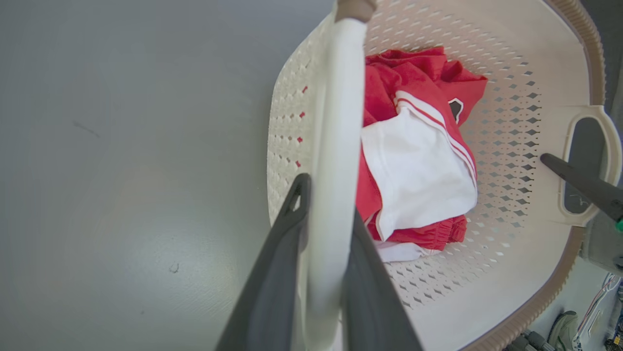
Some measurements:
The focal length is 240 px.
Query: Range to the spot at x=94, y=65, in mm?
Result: 171
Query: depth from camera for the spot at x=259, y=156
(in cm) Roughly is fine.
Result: 24
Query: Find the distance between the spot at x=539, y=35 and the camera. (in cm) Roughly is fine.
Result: 18
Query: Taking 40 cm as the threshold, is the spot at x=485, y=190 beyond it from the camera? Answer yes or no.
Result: No
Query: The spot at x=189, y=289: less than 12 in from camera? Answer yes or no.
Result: Yes
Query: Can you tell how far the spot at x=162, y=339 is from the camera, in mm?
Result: 231
